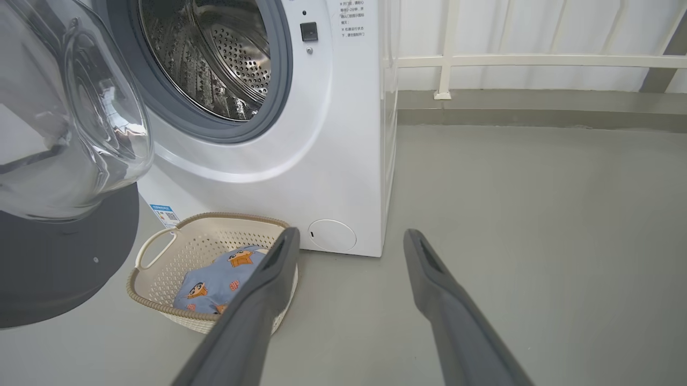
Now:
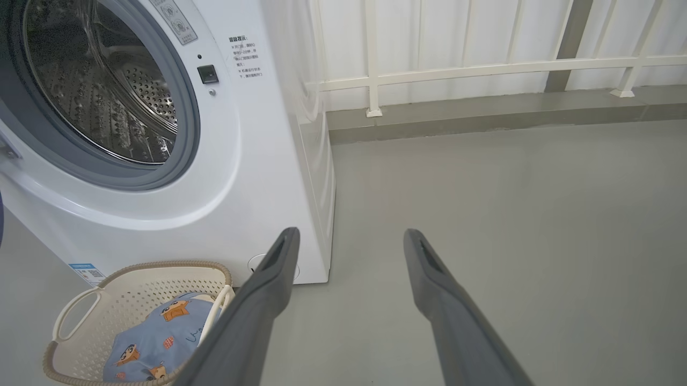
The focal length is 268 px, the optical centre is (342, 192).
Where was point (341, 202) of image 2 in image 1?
[398, 183]
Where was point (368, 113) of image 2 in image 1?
[436, 95]
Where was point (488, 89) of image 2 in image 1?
[574, 82]
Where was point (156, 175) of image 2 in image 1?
[241, 130]
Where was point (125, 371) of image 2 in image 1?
[195, 303]
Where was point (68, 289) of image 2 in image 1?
[144, 228]
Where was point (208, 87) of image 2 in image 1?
[307, 45]
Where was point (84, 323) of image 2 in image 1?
[162, 257]
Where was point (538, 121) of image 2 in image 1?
[629, 123]
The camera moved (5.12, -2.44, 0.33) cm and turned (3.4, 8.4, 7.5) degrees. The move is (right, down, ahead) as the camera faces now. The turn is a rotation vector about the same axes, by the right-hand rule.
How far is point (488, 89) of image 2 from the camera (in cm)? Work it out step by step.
Match in image 1: (574, 82)
Lens distortion: too large to triangulate
Estimated depth ≈ 117.5 cm
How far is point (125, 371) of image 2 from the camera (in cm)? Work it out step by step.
Match in image 1: (195, 303)
Lens distortion: too large to triangulate
Estimated depth ≈ 38.6 cm
